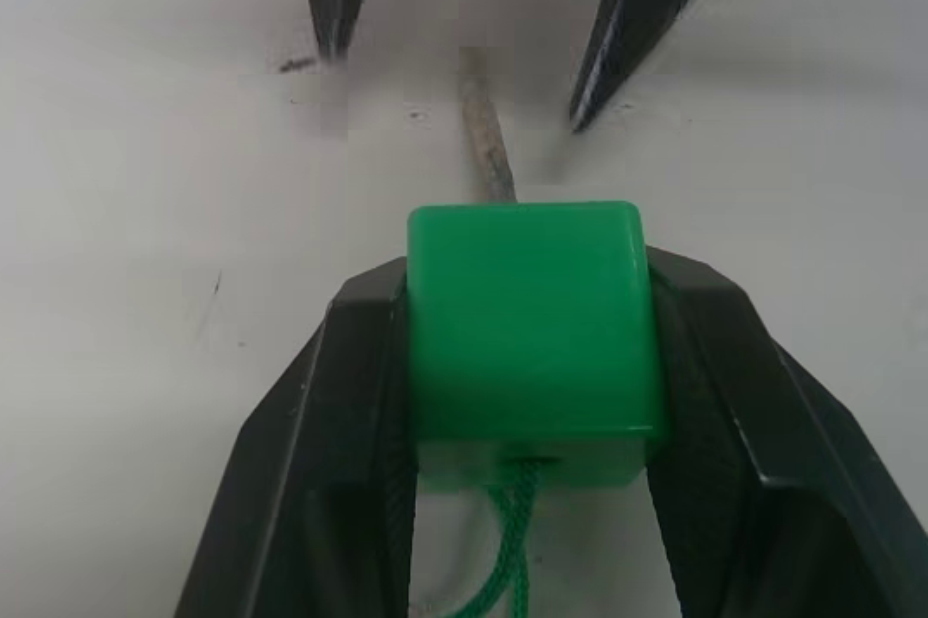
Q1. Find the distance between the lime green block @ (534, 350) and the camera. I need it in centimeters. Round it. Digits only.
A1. 8

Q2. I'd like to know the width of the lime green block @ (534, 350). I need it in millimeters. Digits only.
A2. 27

